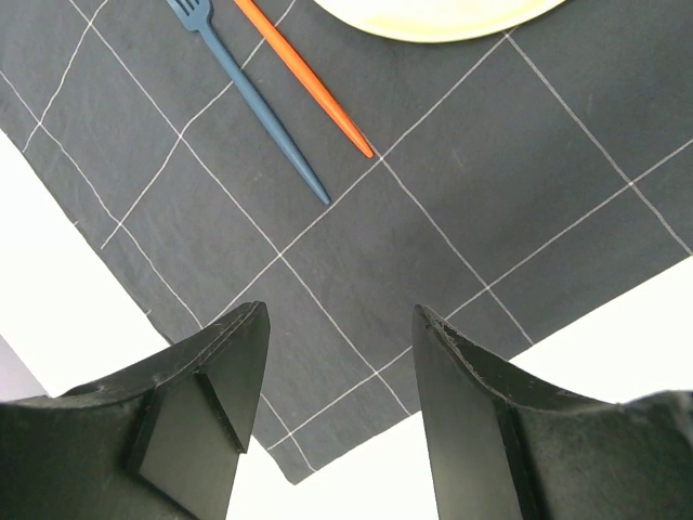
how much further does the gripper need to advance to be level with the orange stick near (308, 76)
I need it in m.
0.150 m
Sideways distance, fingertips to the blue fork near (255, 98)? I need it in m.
left 0.054 m
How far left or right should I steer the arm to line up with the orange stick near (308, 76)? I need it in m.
left 0.022 m
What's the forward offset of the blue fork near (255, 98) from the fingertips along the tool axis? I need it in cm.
15.1 cm
